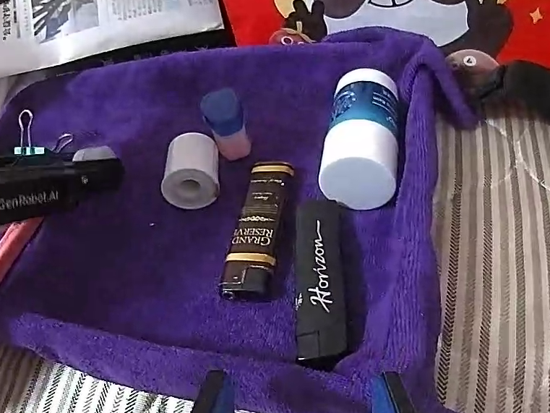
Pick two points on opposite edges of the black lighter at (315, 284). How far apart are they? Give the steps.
True size ≈ 2.1 cm
Edge pixels: (295, 285), (344, 283)
Size in the image = √((344 − 295)² + (285 − 283)²) = 49 px
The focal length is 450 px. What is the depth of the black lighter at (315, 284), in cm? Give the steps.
Depth = focal length × true size ÷ size in the image = 450 × 2.1 ÷ 49 = 19.3 cm
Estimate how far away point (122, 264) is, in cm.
22.1
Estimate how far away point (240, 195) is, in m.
0.232
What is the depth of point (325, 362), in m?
0.167
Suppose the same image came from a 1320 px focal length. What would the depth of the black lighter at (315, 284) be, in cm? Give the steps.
Depth = focal length × true size ÷ size in the image = 1320 × 2.1 ÷ 49 = 56.6 cm
